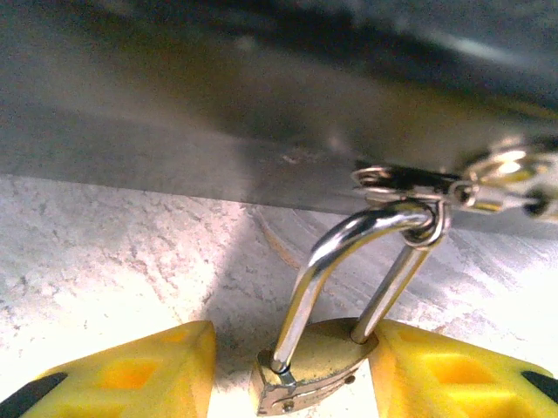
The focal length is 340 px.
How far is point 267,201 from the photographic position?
0.316ft

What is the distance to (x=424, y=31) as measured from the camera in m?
0.037

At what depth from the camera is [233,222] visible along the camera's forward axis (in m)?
0.099

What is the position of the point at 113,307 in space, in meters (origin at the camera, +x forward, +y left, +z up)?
(0.088, 0.044, -0.026)

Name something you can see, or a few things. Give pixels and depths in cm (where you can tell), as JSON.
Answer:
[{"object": "padlock", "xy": [309, 366], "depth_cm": 8.4}, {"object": "latch ring", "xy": [409, 183]}]

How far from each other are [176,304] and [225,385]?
2.7 cm

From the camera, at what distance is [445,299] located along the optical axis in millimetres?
119

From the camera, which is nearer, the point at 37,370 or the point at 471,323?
the point at 37,370

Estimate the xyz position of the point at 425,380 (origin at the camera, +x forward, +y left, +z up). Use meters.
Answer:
(0.060, -0.025, -0.030)

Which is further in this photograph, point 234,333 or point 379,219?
point 234,333

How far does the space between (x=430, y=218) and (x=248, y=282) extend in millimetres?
58

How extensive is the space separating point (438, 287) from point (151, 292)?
0.307 ft

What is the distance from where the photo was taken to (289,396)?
3.30 inches

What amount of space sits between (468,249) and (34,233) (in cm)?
13.5

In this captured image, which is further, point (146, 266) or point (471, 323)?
point (471, 323)

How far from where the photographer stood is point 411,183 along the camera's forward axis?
0.200ft

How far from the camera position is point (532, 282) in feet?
0.430

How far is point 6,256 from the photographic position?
0.083 meters
